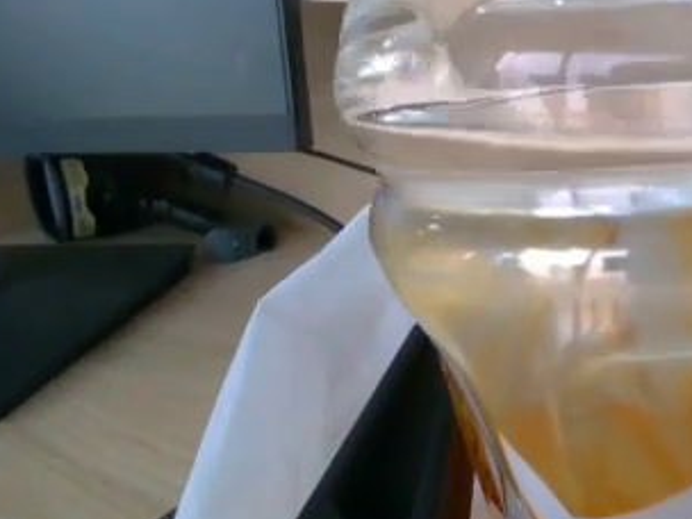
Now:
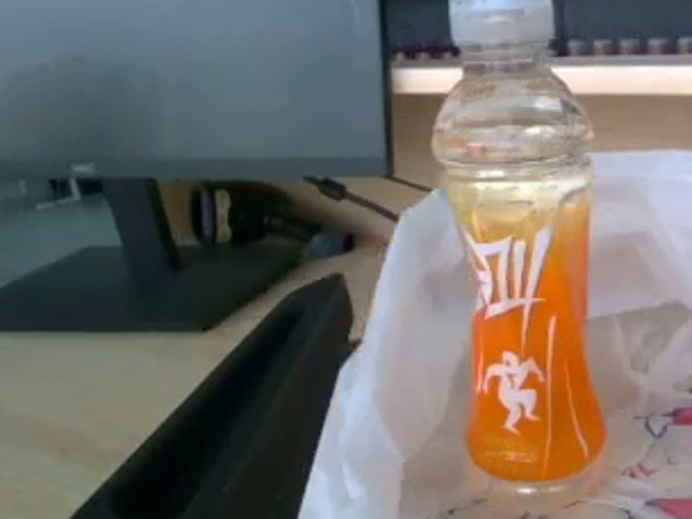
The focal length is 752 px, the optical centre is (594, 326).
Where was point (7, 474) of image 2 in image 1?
out of view
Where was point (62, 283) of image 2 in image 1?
out of view
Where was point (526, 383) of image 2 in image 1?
out of view
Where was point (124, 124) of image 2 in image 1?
out of view
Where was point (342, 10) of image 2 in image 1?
out of view
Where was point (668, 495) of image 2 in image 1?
out of view
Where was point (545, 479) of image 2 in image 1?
out of view
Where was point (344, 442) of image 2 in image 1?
out of view
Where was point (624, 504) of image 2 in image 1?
out of view
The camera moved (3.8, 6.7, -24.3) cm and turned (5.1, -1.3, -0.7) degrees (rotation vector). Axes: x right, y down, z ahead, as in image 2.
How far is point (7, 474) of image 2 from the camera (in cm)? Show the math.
Same point in image 1: out of view, so can't triangulate
Estimated depth ≈ 42.0 cm
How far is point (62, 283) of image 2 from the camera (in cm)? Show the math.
Same point in image 1: out of view, so can't triangulate
Estimated depth ≈ 68.8 cm
